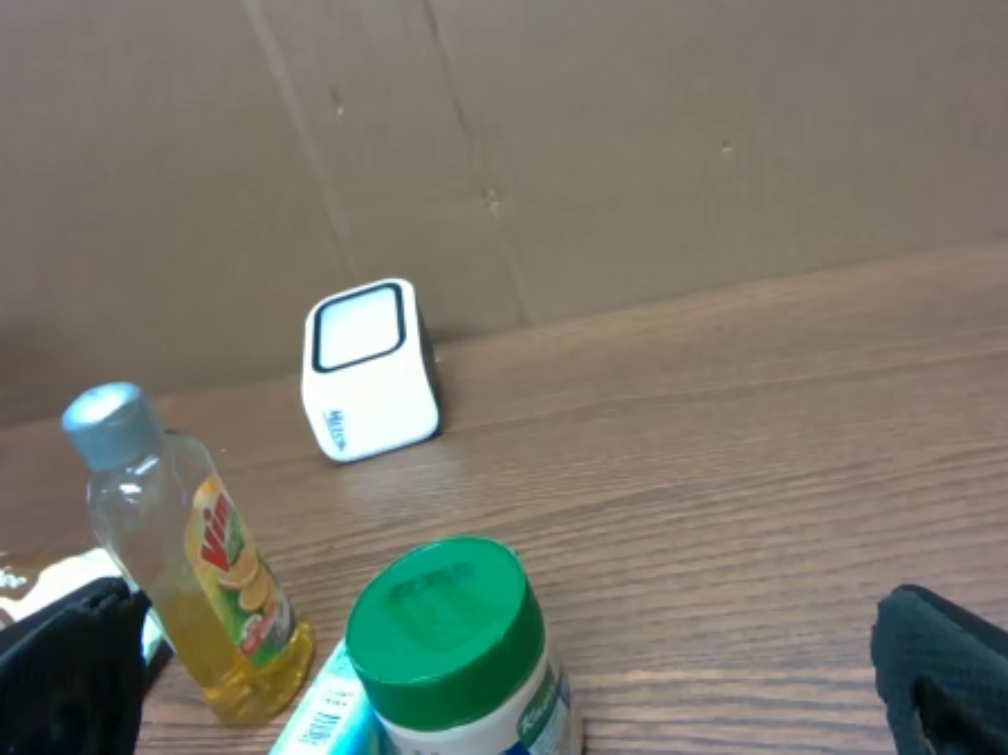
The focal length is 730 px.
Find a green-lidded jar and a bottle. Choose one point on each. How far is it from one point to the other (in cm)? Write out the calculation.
Green-lidded jar: pixel (452, 657), depth ≈ 22.9 cm
Bottle: pixel (171, 533), depth ≈ 30.1 cm
Offset in the image plane ≈ 12.6 cm
Depth offset = 30.1 - 22.9 = 7.2 cm
Straight-line distance = sqrt(offset in the image plane^2 + depth offset^2) = sqrt(12.6^2 + 7.2^2) = 14.5 cm
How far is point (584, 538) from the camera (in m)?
0.39
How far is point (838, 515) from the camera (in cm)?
34.8
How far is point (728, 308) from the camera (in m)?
0.58
